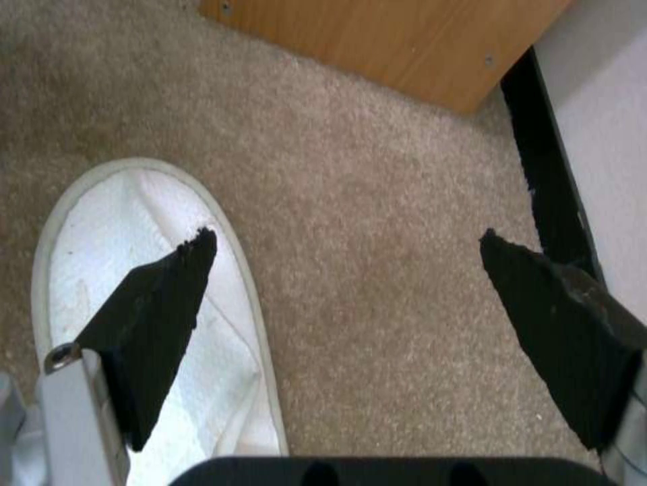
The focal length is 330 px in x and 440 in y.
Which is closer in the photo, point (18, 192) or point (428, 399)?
point (18, 192)

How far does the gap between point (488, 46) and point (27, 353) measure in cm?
41.2

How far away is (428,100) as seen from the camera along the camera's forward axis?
382mm

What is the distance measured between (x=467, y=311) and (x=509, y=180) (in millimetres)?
165

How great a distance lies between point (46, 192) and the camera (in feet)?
0.674

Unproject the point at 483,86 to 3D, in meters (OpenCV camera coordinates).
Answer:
(0.183, -0.135, 0.376)

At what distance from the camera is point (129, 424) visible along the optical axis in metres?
0.073

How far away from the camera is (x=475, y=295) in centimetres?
32.2

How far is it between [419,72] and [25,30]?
1.095 ft

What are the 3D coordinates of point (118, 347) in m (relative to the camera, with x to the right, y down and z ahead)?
(-0.043, 0.016, 0.069)

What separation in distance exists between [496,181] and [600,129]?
10.7 centimetres

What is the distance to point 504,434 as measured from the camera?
284mm

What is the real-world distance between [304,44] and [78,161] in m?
0.204

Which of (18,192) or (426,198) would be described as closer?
(18,192)

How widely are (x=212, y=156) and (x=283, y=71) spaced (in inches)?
4.05

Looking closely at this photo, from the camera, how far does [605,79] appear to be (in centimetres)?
35.6

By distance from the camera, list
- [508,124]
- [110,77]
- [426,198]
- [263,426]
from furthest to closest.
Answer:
[508,124] → [426,198] → [110,77] → [263,426]

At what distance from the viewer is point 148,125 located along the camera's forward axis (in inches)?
9.67

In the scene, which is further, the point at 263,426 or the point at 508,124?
the point at 508,124

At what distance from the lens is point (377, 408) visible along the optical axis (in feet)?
0.813

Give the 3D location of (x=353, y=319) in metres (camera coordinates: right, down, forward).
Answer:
(0.024, 0.045, 0.262)

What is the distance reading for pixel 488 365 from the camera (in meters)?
0.301

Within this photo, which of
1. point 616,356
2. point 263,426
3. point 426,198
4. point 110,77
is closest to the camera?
point 616,356
